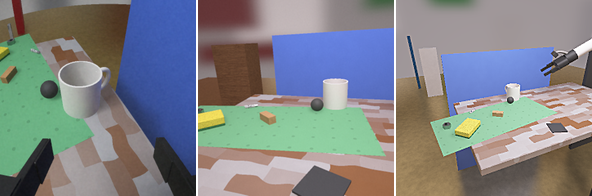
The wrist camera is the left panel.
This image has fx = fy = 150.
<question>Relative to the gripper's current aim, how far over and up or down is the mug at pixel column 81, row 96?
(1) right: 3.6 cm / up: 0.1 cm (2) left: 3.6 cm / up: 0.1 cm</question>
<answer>(2)</answer>
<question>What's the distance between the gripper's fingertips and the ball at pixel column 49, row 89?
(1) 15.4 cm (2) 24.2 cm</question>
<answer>(2)</answer>
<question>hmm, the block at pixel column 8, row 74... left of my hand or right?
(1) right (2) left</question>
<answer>(2)</answer>
